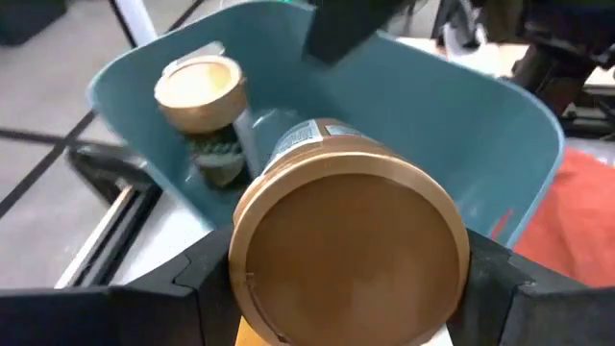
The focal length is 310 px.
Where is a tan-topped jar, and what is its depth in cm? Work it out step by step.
Position in the image: (349, 254)
Endpoints: (234, 232), (465, 232)
Apparent span = 465 − 234 = 231 px
Real span ≈ 5.6 cm
Depth = focal length × real span / apparent span = 310 × 5.6 / 231 = 7.5 cm
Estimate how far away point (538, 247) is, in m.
0.233
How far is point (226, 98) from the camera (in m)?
0.210
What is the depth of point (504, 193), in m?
0.185
